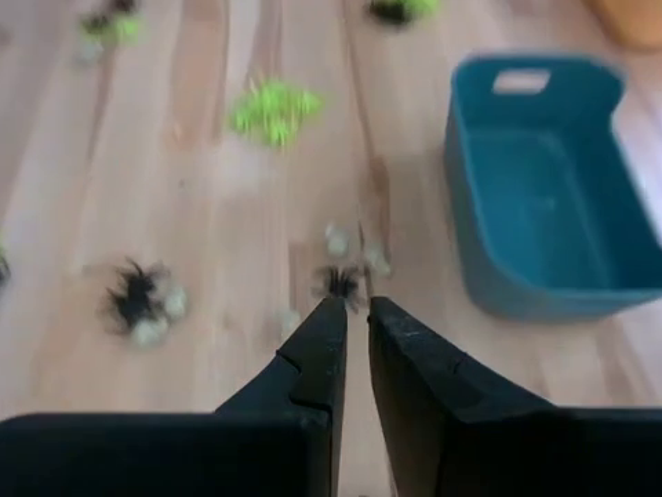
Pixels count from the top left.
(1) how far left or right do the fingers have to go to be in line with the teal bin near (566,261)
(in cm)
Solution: 13.1 centimeters to the right
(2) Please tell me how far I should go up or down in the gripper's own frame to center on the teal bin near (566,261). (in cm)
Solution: 4.4 centimeters down
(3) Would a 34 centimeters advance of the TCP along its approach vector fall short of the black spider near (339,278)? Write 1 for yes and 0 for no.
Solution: 0
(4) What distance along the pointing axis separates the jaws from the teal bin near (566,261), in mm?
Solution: About 144 millimeters
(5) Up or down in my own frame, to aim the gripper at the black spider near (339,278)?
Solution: Down
